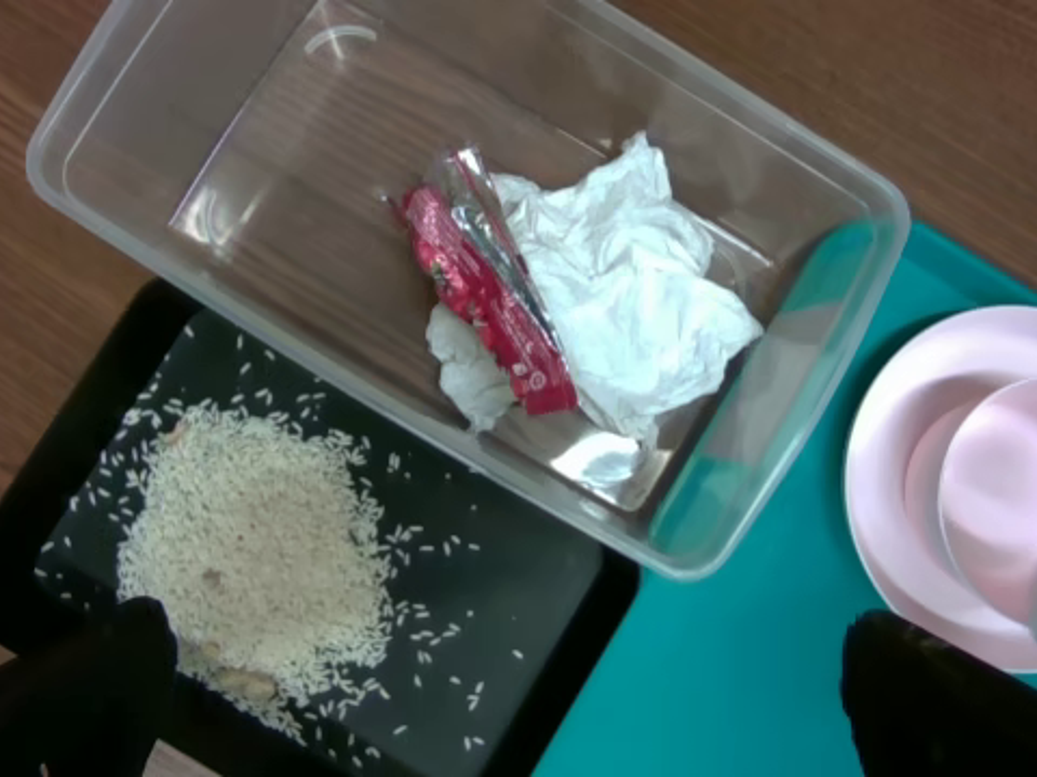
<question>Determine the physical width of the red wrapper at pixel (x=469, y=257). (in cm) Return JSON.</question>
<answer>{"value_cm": 3.9}</answer>
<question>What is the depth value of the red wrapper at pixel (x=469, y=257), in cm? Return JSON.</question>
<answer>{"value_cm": 32.4}</answer>
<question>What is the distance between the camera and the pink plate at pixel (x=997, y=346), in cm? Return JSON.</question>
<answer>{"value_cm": 37.2}</answer>
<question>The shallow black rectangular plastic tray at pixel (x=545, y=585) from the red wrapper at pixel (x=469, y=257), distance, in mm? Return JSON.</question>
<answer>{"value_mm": 171}</answer>
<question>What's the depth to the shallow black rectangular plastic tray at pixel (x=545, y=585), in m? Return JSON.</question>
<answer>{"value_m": 0.362}</answer>
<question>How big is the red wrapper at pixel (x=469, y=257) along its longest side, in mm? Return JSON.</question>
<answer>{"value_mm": 120}</answer>
